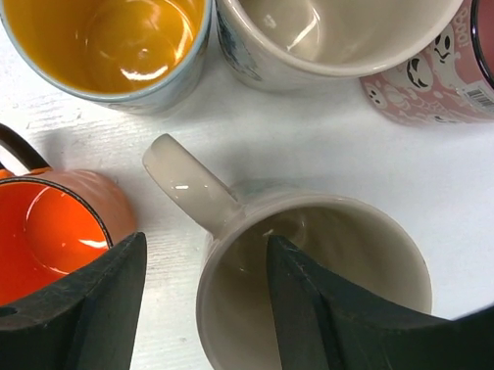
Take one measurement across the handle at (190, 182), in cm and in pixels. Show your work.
Real size ≈ 1.9 cm
Edge pixels: (174, 201), (204, 167)
Size in the image = √((204 - 174)² + (201 - 167)²) = 45 px
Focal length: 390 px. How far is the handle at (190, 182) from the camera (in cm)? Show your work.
Depth = focal length · real size / size in the image = 390 · 1.9 / 45 = 16.5 cm
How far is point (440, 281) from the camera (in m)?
0.295
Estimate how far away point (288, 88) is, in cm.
21.6
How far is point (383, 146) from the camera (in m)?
0.277
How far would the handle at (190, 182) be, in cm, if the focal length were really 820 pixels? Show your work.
Depth = focal length · real size / size in the image = 820 · 1.9 / 45 = 34.6 cm
